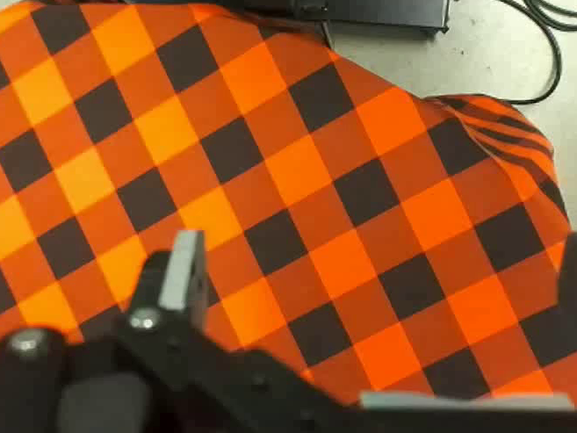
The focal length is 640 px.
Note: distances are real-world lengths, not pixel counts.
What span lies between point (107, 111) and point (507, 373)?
37.3cm

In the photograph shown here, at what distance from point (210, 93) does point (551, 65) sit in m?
0.827

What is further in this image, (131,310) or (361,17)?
(361,17)

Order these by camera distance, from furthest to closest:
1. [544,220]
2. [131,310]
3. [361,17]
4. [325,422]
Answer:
[361,17]
[544,220]
[131,310]
[325,422]

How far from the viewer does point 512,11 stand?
43.97 inches

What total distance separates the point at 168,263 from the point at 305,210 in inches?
14.44

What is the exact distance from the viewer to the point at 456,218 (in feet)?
1.620

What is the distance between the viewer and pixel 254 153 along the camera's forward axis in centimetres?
50.2

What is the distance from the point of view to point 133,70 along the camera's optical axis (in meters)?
0.503

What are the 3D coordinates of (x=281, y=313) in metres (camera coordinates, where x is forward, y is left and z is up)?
(0.518, 0.006, -0.077)

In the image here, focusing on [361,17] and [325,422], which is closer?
[325,422]

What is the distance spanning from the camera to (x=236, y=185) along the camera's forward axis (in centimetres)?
50.7

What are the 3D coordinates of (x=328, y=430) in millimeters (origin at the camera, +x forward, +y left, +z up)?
(85, -5, -28)

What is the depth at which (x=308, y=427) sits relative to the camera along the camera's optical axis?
0.086 metres

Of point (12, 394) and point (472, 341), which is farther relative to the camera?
point (472, 341)

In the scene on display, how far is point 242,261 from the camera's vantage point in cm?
51.5

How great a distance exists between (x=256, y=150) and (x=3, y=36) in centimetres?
23.0

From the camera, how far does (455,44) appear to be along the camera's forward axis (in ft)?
3.717

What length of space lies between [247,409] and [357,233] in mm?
419

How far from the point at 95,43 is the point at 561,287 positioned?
17.08 inches

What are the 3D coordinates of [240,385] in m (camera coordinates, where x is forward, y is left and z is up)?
(0.093, 0.007, -0.024)

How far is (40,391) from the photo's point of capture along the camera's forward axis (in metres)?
0.096

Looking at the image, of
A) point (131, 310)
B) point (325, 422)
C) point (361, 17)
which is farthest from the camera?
point (361, 17)
